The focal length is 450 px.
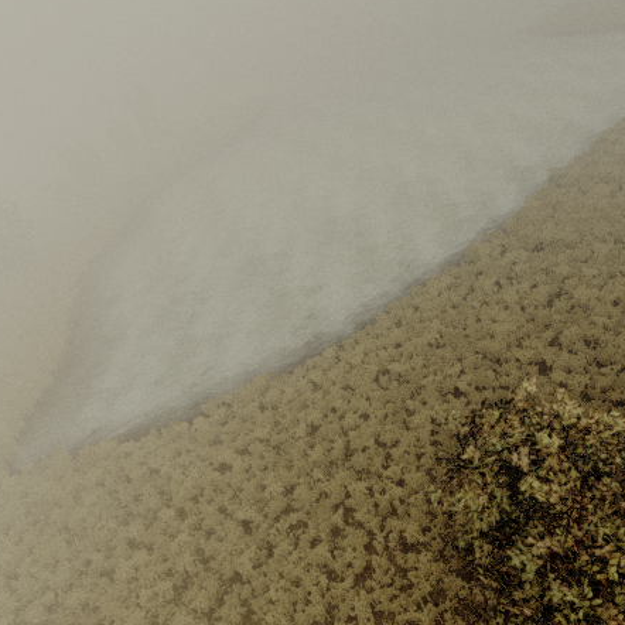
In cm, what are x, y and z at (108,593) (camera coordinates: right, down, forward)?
(-530, 742, 1218)

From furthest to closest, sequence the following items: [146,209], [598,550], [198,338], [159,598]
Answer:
[146,209] → [198,338] → [159,598] → [598,550]

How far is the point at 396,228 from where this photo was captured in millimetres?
24799

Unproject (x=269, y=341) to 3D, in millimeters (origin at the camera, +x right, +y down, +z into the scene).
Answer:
(-1774, 1322, 20272)

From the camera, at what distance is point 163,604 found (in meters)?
12.0

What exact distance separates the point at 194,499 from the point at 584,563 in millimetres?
11428

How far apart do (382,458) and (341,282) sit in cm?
1108

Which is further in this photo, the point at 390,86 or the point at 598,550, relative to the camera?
the point at 390,86

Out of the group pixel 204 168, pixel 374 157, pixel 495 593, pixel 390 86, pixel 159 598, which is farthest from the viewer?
pixel 390 86

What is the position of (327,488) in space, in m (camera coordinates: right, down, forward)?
(0.48, 5.03, 12.63)

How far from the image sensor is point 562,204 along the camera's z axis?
65.3ft

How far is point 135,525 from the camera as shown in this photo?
548 inches

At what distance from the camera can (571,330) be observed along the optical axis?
13.6 m

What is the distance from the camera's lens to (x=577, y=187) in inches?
803

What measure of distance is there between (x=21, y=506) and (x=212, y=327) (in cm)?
1016

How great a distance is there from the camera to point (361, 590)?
33.9ft

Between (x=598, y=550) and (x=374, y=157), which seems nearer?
(x=598, y=550)

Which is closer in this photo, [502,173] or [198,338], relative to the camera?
[198,338]

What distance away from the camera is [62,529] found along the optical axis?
15.5 m
